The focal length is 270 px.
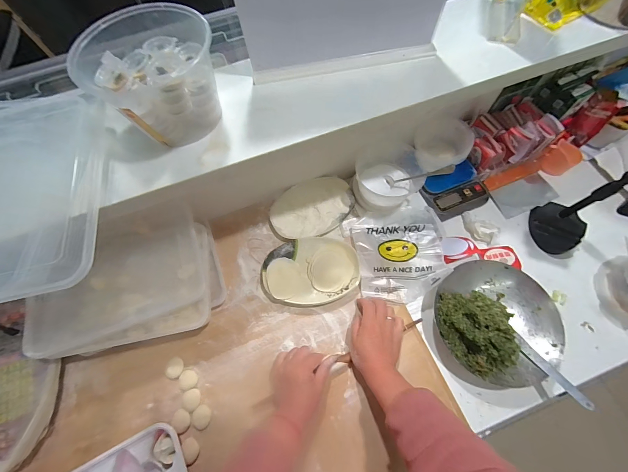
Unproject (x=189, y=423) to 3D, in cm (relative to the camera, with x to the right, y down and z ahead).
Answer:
(-22.0, 33.0, 47.0)

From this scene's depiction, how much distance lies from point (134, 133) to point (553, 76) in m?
0.882

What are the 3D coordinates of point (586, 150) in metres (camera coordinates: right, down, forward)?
(0.707, -0.220, 0.692)

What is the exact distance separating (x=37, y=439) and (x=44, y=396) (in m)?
0.062

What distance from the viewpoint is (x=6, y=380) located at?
44.5 cm

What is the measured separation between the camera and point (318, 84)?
16.61 inches

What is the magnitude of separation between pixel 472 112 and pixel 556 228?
0.328 metres

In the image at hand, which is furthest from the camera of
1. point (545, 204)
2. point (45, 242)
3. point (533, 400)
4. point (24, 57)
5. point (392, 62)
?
point (24, 57)

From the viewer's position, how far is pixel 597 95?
597 millimetres

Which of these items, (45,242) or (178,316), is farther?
(178,316)

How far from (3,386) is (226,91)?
61.1 cm

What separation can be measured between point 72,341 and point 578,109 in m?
1.138

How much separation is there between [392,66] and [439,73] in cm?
7.5

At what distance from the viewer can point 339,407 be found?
47.3cm

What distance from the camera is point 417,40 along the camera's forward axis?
1.416 feet

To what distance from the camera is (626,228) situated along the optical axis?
58.3 cm

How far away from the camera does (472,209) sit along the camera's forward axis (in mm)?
633

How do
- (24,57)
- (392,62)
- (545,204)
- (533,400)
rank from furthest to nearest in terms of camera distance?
(24,57)
(545,204)
(533,400)
(392,62)

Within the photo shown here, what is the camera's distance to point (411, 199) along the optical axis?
2.029 ft

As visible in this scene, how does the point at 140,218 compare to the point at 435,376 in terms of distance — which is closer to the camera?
the point at 435,376

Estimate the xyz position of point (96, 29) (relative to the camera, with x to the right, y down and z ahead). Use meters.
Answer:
(-0.267, -0.252, 0.327)

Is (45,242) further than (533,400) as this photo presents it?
No

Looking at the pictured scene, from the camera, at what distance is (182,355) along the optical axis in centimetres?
52.2
